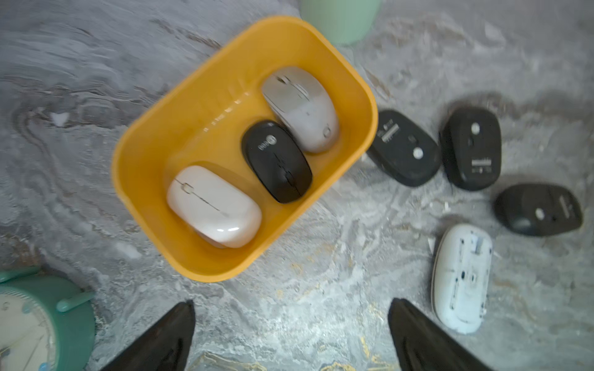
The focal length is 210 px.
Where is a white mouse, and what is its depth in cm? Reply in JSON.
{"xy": [213, 206], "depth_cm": 22.1}
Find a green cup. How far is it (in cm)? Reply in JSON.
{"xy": [343, 19], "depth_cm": 24.0}
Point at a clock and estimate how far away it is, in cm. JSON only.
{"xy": [46, 311], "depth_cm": 19.9}
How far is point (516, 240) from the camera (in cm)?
26.1
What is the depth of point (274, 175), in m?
0.23
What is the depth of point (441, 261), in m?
0.24
